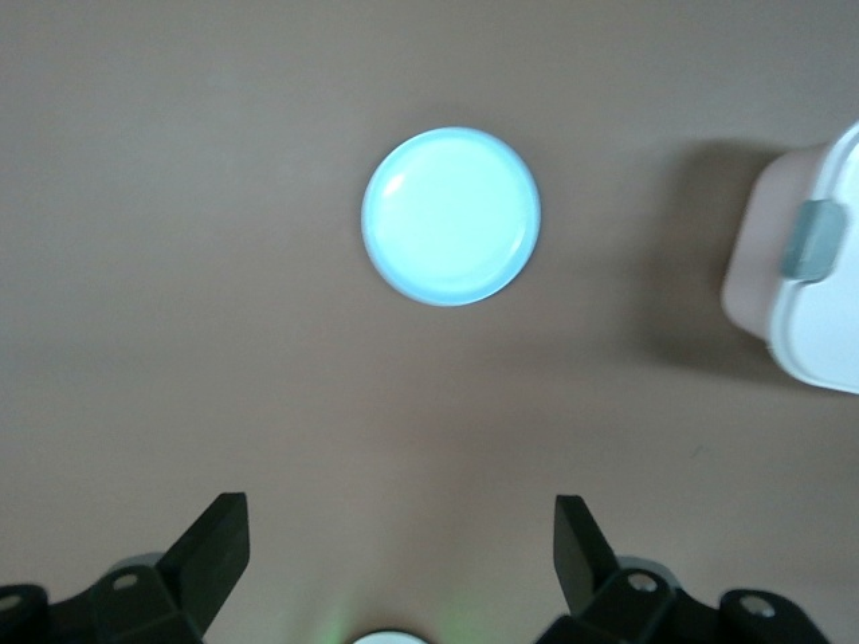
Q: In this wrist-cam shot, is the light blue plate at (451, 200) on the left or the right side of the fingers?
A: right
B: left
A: A
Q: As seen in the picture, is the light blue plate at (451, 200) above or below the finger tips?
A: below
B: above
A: B
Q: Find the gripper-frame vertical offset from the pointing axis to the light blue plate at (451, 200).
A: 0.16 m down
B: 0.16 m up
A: B
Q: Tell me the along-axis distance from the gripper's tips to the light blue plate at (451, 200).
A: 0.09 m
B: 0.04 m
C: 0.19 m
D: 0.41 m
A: D
